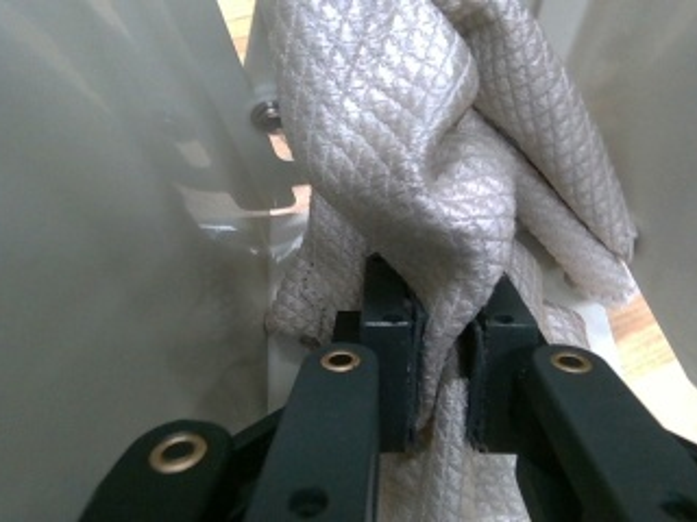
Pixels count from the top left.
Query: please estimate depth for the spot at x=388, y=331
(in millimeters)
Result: 76 mm
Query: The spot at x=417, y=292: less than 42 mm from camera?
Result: nope
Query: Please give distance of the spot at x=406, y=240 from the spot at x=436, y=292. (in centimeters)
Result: 1.1 cm
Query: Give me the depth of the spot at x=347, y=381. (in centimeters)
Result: 6.6 cm
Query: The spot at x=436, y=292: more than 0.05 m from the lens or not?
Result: yep
